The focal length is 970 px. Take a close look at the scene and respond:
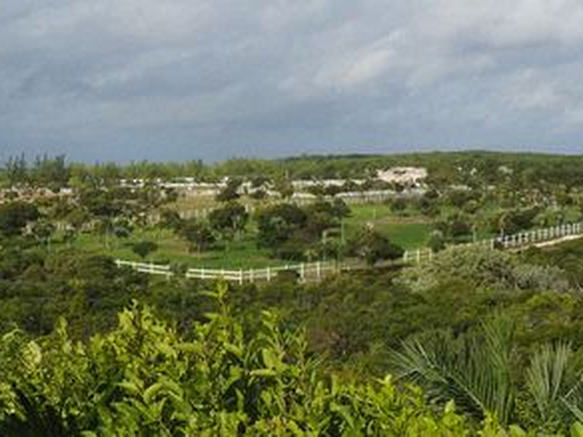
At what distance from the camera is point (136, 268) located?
158 feet

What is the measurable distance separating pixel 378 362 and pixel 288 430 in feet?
61.0

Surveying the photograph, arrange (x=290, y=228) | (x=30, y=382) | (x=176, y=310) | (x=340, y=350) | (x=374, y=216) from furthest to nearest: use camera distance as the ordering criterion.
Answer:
(x=374, y=216)
(x=290, y=228)
(x=176, y=310)
(x=340, y=350)
(x=30, y=382)

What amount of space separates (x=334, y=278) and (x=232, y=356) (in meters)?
41.1

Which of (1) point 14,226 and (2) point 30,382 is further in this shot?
(1) point 14,226

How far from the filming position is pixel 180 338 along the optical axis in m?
4.63

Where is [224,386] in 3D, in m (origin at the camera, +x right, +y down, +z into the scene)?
(-0.28, 0.69, 4.00)

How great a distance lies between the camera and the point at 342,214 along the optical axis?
7189 centimetres

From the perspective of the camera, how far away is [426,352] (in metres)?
6.05

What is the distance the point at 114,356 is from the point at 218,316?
72 centimetres

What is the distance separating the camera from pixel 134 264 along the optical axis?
48.8m

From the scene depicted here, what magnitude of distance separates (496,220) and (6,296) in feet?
129

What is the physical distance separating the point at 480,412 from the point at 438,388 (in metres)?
0.33

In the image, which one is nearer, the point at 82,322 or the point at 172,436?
the point at 172,436

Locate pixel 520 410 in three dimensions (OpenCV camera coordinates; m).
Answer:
(1.60, 1.35, 6.95)

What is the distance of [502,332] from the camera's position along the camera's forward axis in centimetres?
566

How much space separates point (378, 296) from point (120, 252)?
23.9 m

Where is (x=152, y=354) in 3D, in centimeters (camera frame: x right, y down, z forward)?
(-62, 60, 428)

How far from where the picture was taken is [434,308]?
32.8 metres

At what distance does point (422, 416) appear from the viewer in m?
3.66

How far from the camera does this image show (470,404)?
19.2 ft

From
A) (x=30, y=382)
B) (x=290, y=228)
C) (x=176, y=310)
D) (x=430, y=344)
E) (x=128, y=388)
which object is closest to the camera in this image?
(x=128, y=388)

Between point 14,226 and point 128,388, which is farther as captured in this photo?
point 14,226
